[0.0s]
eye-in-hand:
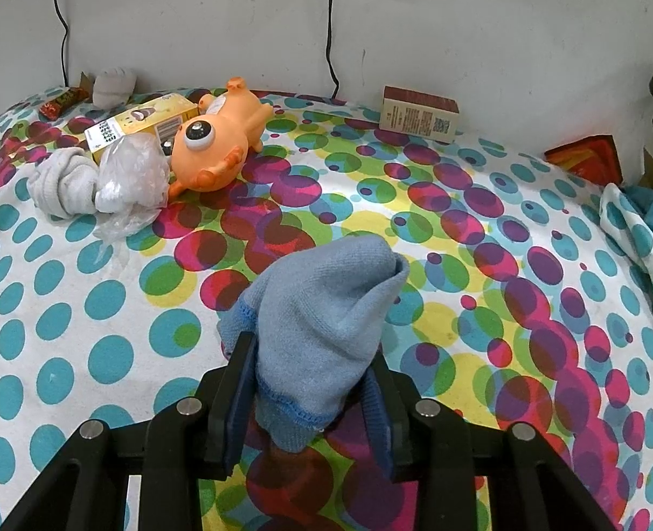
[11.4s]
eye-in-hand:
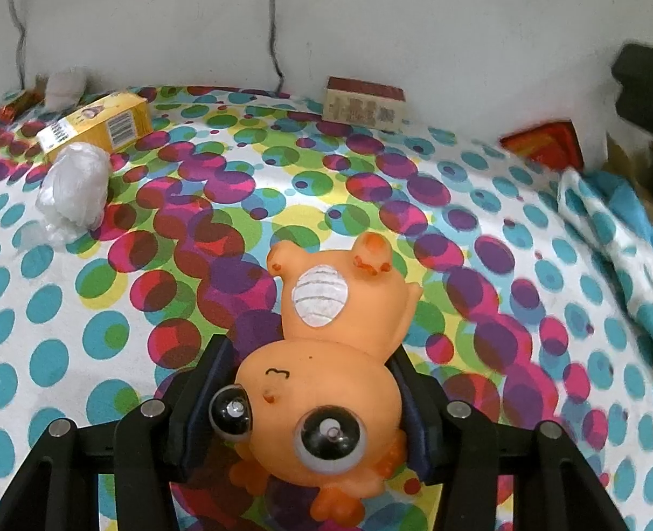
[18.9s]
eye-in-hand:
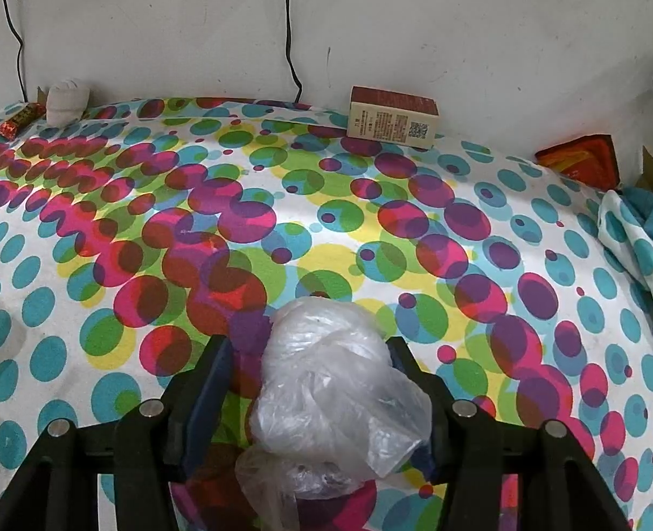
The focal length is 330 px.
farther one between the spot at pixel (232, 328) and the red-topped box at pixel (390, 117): the red-topped box at pixel (390, 117)
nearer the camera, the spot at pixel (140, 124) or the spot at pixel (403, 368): the spot at pixel (403, 368)
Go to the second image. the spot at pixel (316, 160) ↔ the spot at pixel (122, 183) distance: 13.5 cm
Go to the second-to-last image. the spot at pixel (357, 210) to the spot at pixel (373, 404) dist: 13.0 cm
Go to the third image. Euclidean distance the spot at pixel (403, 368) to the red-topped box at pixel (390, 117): 17.9 cm
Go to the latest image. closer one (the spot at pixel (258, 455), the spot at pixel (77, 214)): the spot at pixel (258, 455)
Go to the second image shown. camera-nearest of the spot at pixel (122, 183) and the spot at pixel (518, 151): the spot at pixel (122, 183)
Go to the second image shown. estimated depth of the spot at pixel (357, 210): 19.1 cm
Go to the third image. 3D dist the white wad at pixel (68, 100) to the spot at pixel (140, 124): 11.4 cm
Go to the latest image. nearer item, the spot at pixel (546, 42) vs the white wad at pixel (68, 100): the spot at pixel (546, 42)
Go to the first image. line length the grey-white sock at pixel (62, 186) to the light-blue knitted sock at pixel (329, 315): 29.8 cm
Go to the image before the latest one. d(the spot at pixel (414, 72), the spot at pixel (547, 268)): 19.0 cm
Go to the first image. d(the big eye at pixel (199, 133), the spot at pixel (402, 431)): 26.7 cm
